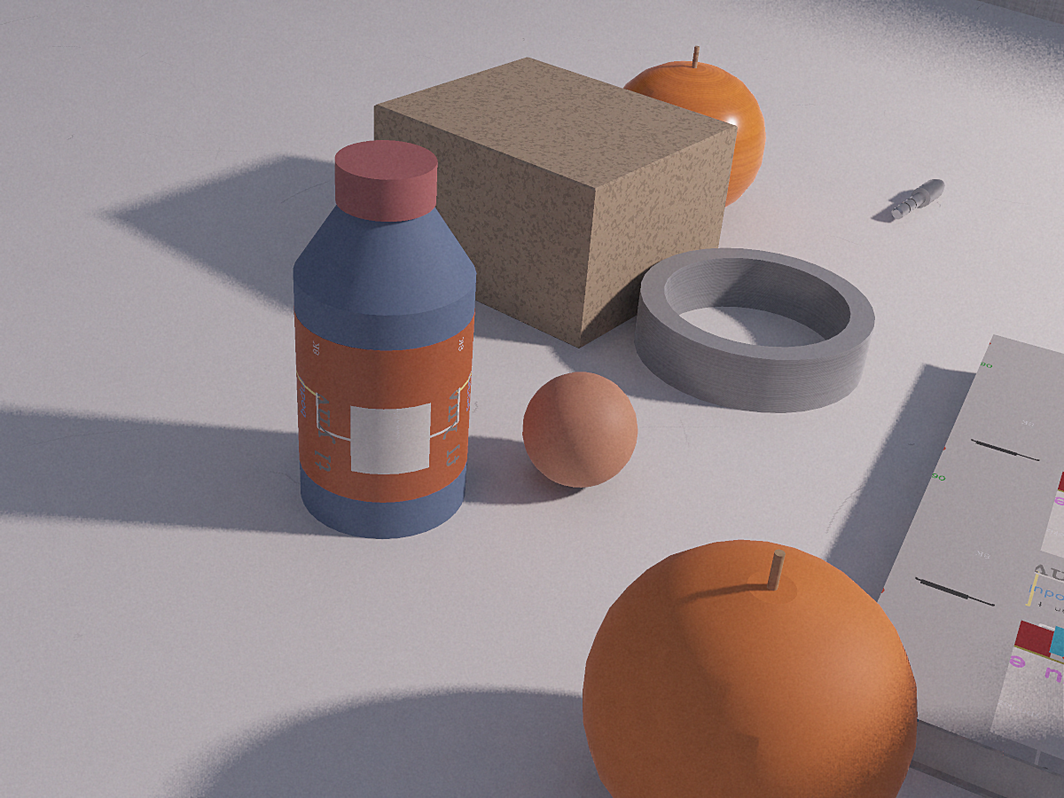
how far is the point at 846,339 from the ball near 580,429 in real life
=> 137 millimetres
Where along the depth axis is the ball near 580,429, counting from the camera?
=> 423 millimetres
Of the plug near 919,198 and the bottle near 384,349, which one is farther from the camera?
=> the plug
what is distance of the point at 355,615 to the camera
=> 386 millimetres
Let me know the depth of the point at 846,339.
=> 502 millimetres
